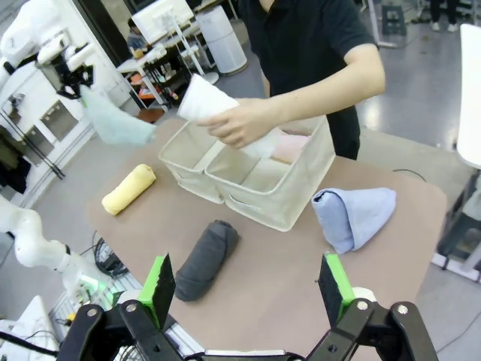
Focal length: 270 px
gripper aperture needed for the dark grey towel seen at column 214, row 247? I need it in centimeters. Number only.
7.5
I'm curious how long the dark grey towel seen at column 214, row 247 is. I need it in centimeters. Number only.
20.9
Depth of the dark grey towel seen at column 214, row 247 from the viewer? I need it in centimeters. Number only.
61.5
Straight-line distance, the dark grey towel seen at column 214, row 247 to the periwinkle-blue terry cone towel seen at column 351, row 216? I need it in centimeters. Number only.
31.2
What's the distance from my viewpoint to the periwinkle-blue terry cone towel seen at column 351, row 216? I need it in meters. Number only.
0.470
